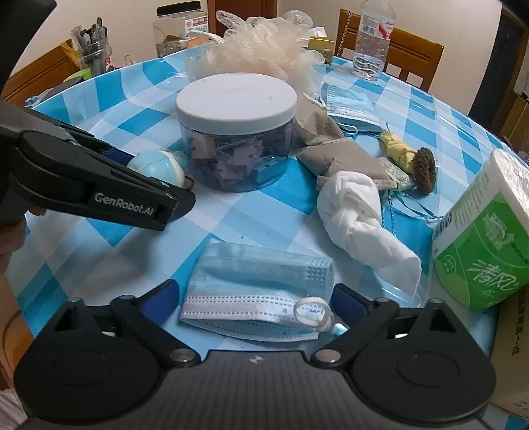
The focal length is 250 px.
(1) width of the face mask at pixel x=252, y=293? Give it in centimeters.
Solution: 5.1
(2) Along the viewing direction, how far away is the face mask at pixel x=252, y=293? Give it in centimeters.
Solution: 12.3
